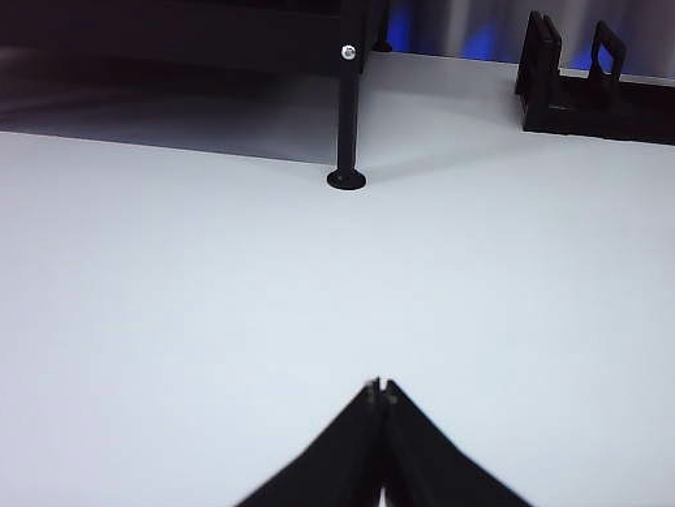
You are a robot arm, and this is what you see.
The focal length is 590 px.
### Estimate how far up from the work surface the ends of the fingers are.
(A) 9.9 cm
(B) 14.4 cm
A

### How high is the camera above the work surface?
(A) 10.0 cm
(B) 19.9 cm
B

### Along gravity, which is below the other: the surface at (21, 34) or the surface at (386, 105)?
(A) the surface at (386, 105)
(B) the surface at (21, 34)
A

